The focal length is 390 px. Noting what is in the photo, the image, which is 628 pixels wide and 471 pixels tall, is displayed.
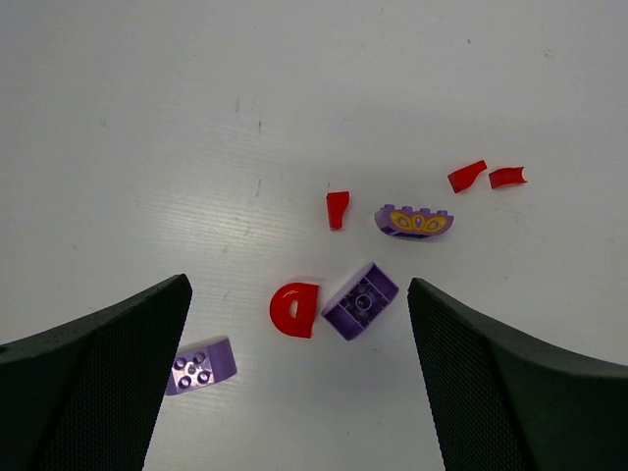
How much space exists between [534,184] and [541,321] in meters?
0.130

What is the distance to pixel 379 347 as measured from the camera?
34.4cm

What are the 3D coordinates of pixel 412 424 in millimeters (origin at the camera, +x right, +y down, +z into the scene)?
(89, 166, 340)

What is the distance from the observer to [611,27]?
386mm

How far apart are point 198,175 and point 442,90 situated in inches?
9.65

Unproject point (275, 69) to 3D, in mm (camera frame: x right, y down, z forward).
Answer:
(-35, -159, 361)

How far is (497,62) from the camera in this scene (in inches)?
14.78

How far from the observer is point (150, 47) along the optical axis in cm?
35.6

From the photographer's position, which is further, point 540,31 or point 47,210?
point 540,31

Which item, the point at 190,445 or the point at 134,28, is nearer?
the point at 190,445

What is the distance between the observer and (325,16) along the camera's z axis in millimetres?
369

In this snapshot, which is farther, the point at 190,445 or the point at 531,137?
the point at 531,137

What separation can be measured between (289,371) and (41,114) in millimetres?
323

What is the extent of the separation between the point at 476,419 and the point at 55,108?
1.339 feet

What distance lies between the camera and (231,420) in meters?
0.331

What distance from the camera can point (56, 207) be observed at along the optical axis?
1.111ft

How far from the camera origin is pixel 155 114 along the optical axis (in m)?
0.351
